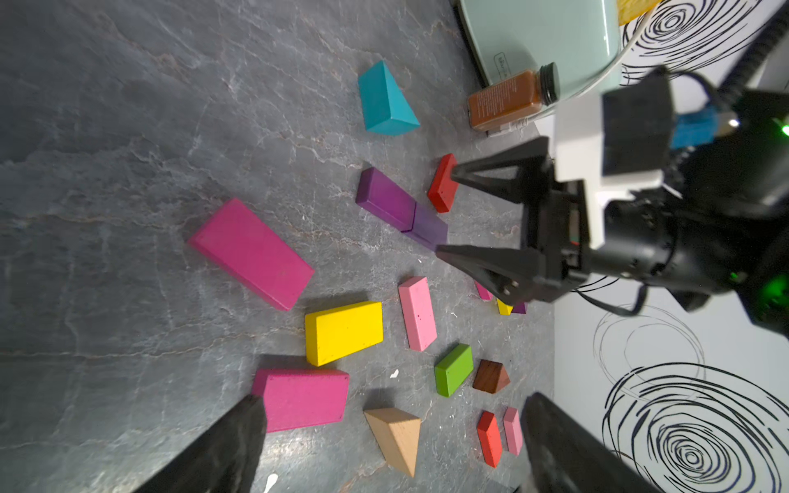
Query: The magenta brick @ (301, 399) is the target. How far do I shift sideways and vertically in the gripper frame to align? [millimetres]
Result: The gripper should go 54mm to the left and 61mm down.
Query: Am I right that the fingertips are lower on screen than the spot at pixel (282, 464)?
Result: No.
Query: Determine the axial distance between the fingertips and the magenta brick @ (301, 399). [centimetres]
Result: The magenta brick @ (301, 399) is 4.7cm ahead.
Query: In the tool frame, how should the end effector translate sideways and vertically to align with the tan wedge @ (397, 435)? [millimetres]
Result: The alignment correction needed for the tan wedge @ (397, 435) in the gripper's own frame is 5mm to the right and 120mm down.
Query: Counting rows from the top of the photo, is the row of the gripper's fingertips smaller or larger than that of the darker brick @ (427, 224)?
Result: The row number is larger for the gripper's fingertips.
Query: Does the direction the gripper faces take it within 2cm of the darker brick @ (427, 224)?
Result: no
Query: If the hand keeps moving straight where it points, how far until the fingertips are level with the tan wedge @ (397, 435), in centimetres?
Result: Roughly 6.2cm ahead of the tips.
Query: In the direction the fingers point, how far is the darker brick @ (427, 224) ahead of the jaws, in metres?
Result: Roughly 0.192m.
